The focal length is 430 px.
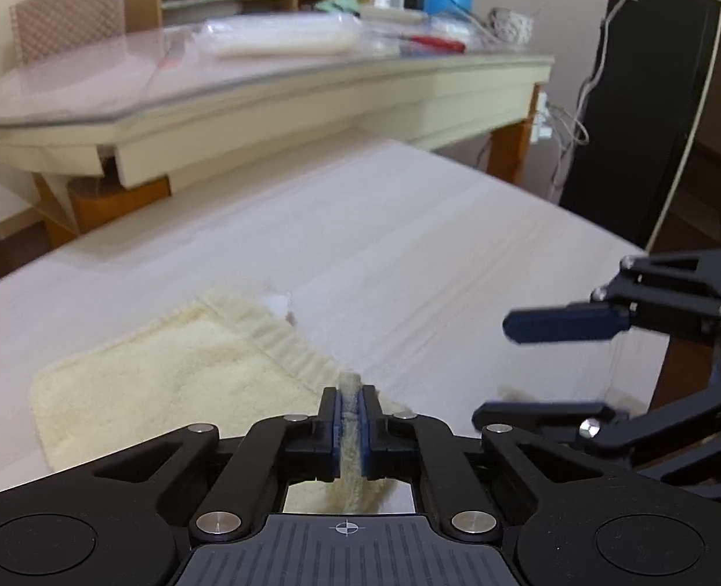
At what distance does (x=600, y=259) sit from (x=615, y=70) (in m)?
0.825

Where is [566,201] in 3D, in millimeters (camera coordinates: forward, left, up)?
(1072, -562, 249)

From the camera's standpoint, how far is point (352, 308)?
25.8 centimetres

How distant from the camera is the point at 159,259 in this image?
0.286 meters

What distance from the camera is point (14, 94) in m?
0.371

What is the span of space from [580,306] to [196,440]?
6.40 inches

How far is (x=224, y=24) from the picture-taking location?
1.285 ft

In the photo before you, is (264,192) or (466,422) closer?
(466,422)

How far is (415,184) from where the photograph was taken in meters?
0.388

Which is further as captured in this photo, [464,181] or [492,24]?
[492,24]

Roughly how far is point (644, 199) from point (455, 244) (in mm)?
919

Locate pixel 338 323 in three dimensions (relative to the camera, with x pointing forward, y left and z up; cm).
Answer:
(24.8, 1.3, -1.7)

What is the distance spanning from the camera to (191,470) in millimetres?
78

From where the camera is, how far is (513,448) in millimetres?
87

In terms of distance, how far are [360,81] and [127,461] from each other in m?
0.453

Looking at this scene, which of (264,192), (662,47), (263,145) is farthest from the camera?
(662,47)

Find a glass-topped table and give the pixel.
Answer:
(101, 82)

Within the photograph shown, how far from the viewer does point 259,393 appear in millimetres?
196
